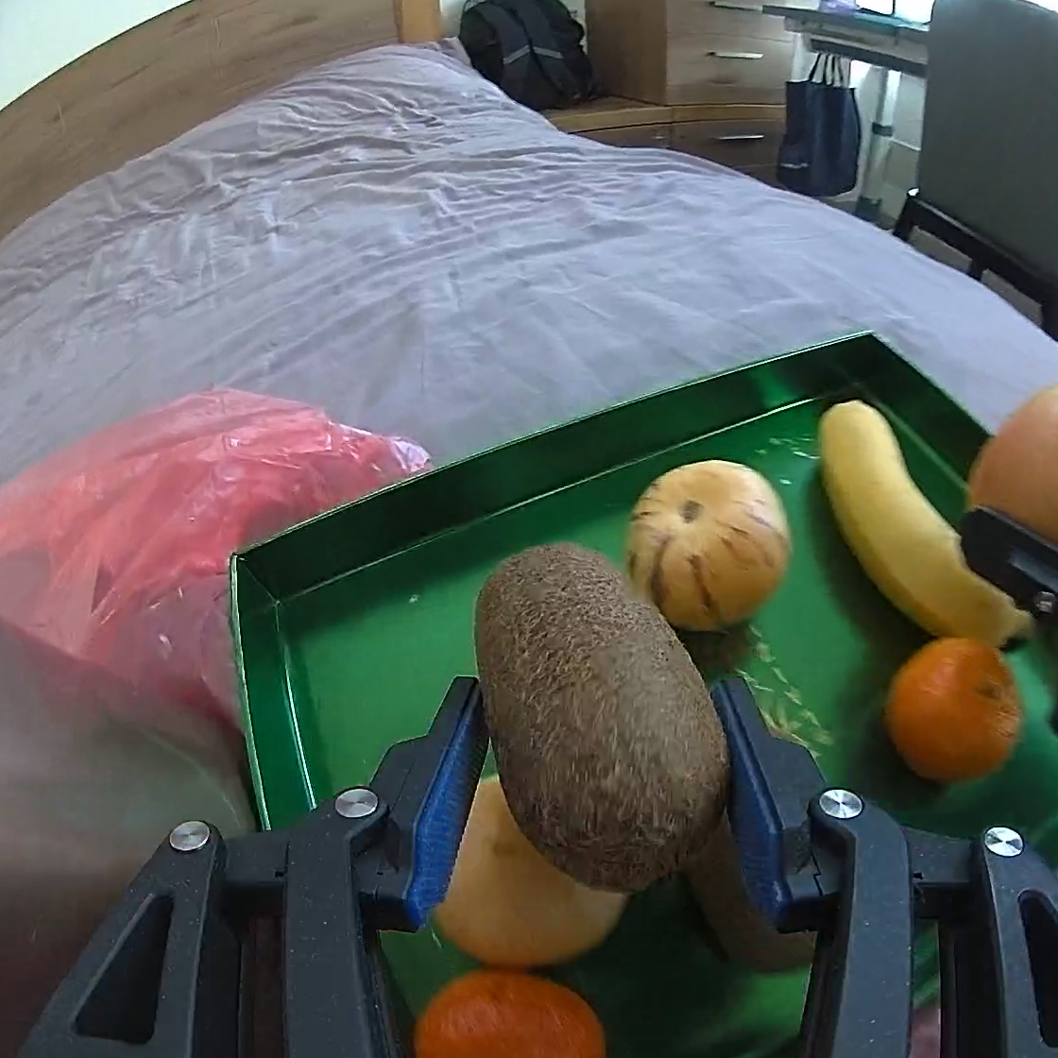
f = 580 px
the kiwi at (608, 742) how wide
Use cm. 3.9 cm
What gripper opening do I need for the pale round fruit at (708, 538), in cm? 5.0 cm
